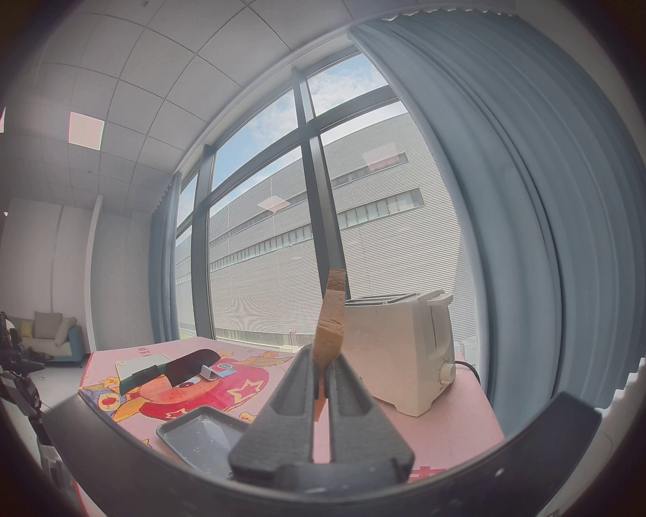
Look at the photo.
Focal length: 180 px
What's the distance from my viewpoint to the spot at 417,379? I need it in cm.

17 cm.

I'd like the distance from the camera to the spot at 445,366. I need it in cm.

19 cm.

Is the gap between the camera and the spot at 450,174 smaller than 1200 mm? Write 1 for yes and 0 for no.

1

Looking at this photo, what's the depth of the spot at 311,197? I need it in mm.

821 mm.

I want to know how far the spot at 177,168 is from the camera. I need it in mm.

1807 mm.

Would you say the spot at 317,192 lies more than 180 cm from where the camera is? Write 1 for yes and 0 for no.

0

